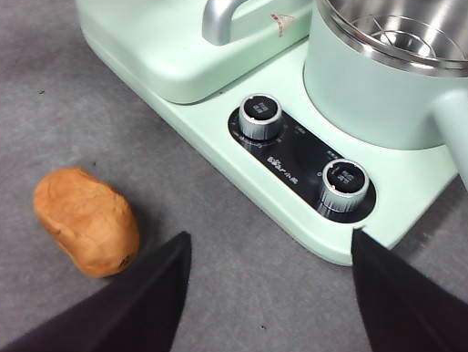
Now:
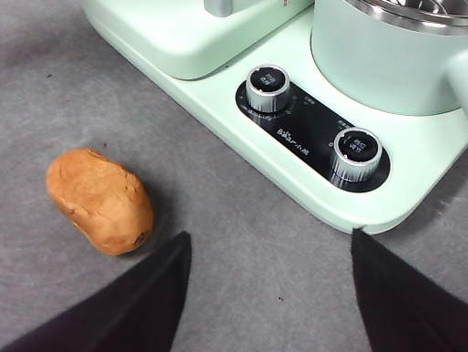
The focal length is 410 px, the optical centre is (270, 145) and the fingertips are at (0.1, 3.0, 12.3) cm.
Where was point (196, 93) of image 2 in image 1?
[188, 117]
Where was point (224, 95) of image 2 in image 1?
[216, 120]
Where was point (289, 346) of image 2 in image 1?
out of view
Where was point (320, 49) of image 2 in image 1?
[312, 80]
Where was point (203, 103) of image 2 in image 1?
[195, 127]
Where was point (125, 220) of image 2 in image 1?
[111, 242]
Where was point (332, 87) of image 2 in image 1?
[323, 117]
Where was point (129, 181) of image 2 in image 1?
[118, 202]
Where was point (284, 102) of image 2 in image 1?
[275, 131]
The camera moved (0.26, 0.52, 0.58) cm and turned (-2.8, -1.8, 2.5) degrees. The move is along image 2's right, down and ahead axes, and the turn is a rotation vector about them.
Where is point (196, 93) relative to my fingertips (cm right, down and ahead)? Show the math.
Match in image 1: (188, 117)
Lens distortion: small
Without the rotation = (188, 117) rotated by (2.8, 1.8, -2.5) degrees = (199, 100)
Disparity in y = 100 − 93 = 7 px, too small to triangulate
Estimated depth ≈ 32.4 cm
Right of the camera = (x − centre x) × depth / focal length = (196 − 270) × 32.4 / 410 = -5.8 cm
Down from the camera = (y − centre y) × depth / focal length = (93 − 145) × 32.4 / 410 = -4.1 cm
From the fingertips = (right, down, depth) − fingertips = (-5.8, -4.1, 32.4) − (0.1, 3.0, 12.3) = (-5.9, -7.1, 20.1) cm
Between the fingers? no
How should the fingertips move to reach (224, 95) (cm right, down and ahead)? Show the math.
Match in image 1: (216, 120)
Lens distortion: small
Without the rotation = (216, 120) rotated by (2.8, 1.8, -2.5) degrees = (227, 102)
Disparity in y = 102 − 95 = 7 px, too small to triangulate
Estimated depth ≈ 32.3 cm
Right of the camera = (x − centre x) × depth / focal length = (224 − 270) × 32.3 / 410 = -3.6 cm
Down from the camera = (y − centre y) × depth / focal length = (95 − 145) × 32.3 / 410 = -3.9 cm
From the fingertips = (right, down, depth) − fingertips = (-3.6, -3.9, 32.3) − (0.1, 3.0, 12.3) = (-3.7, -6.9, 20.0) cm
Between the fingers? no
